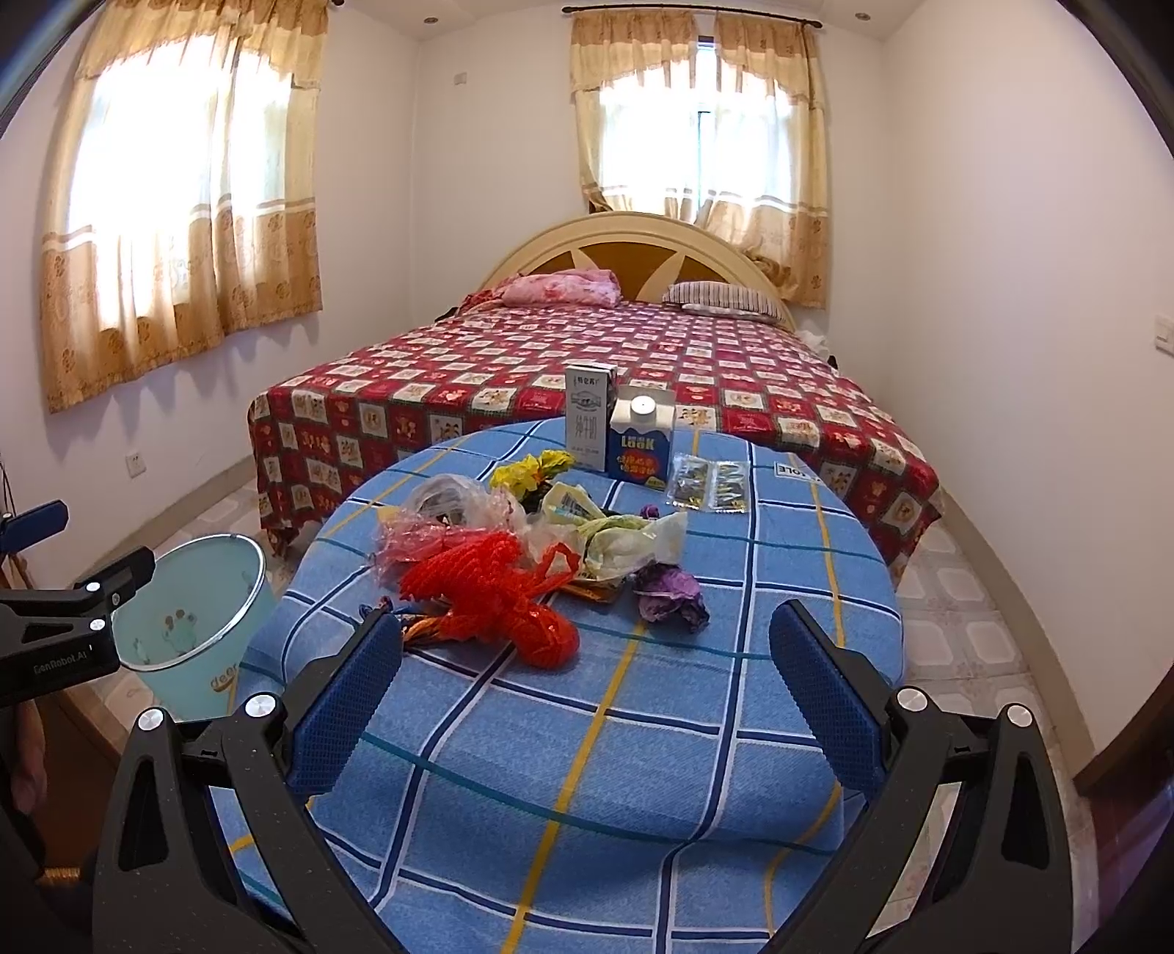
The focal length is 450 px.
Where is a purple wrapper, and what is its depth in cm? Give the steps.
Position in the image: (672, 591)
Edge pixels: (666, 621), (678, 565)
Span in pixels = sqrt((678 - 666)^2 + (621 - 565)^2) = 57 px
Physical span: about 4.4 cm
Distance = focal length * physical span / span in pixels = 450 * 4.4 / 57 = 34.7 cm
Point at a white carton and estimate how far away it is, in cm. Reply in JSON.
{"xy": [589, 426], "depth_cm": 55.2}
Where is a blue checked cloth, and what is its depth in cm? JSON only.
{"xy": [661, 734], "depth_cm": 23.7}
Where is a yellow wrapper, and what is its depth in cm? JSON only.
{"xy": [533, 467], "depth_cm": 43.8}
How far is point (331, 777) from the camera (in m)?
0.063
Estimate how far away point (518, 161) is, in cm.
234.1
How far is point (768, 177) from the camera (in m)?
2.044
